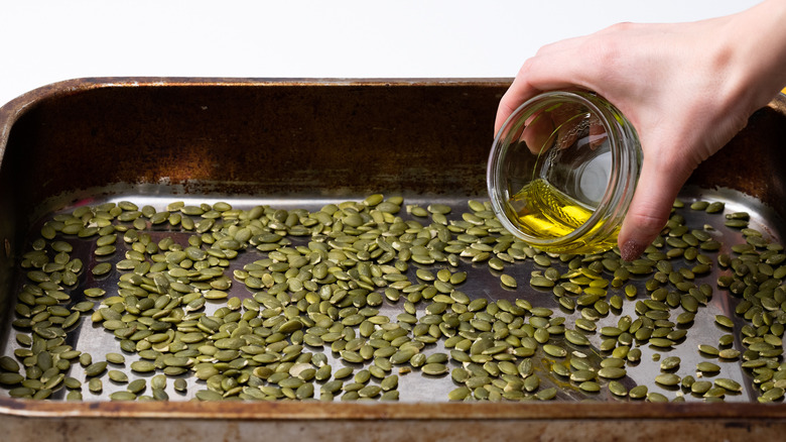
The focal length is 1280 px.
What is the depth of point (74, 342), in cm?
55.5
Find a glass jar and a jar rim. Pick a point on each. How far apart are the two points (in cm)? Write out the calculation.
Glass jar: pixel (563, 172), depth ≈ 56.4 cm
Jar rim: pixel (616, 150), depth ≈ 51.4 cm
Difference across the image ≈ 1.6 cm
Depth difference = 56.4 − 51.4 = 5.0 cm
Straight-line distance = √(difference across the image² + depth difference²) = √(1.6² + 5.0²) = 5.2 cm
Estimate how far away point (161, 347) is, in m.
0.550
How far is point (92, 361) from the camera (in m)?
0.546
